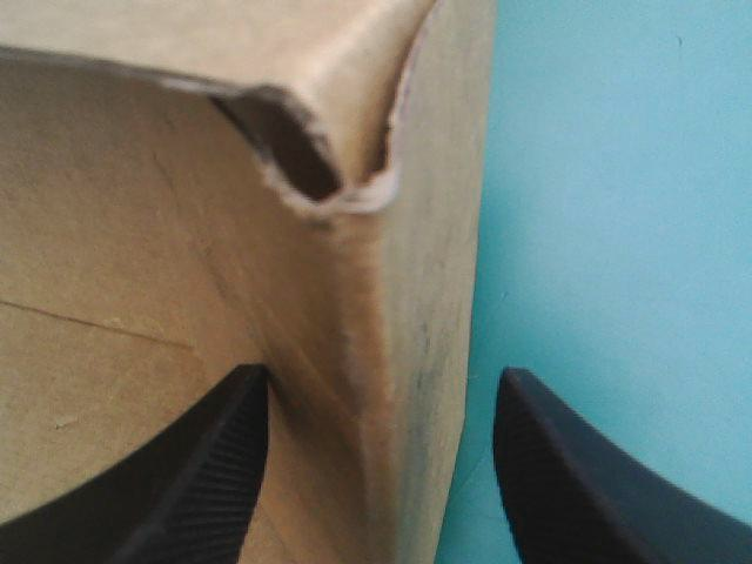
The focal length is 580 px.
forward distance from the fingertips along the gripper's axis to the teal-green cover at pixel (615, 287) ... 4.2 inches
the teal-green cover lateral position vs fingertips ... 3.6 inches to the right
